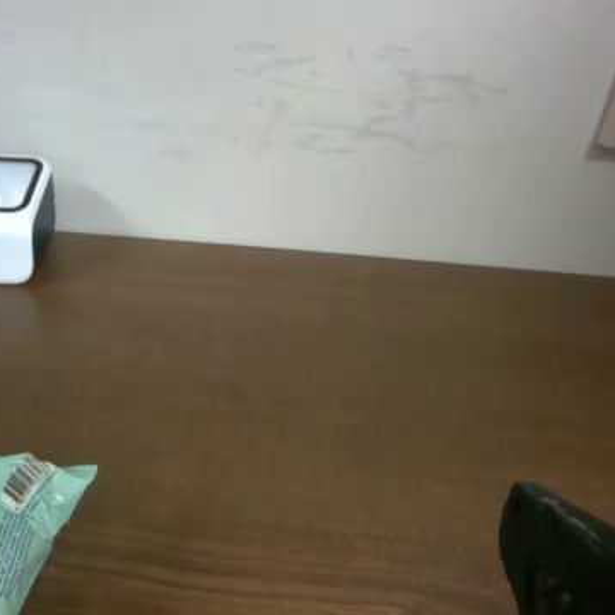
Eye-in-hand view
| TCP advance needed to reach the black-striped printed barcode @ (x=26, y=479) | 13.5 cm. |
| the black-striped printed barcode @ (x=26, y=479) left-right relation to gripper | Left. |
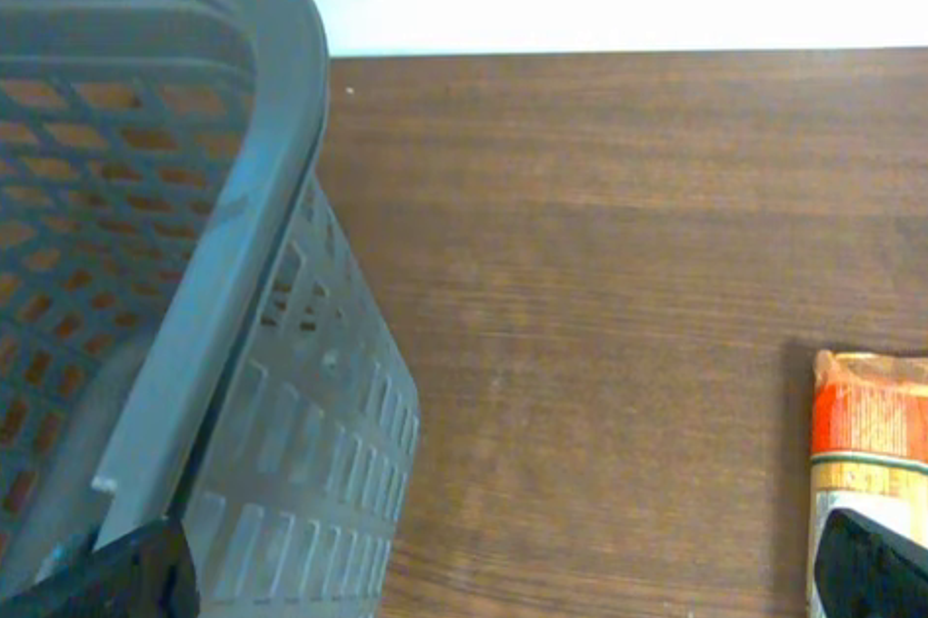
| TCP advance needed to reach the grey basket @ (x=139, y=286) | 31.1 cm. |
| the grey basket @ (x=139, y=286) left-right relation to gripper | Left. |
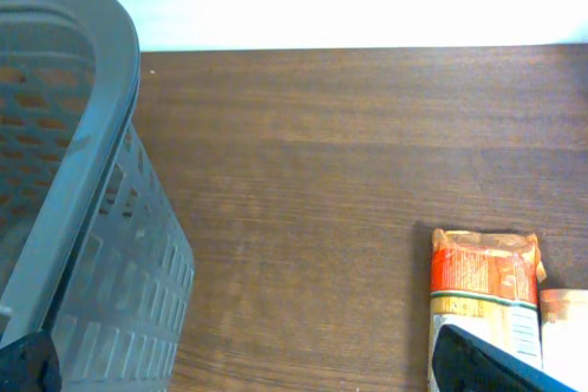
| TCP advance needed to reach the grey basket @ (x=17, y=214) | 32.1 cm. |
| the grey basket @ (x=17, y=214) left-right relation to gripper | Left. |
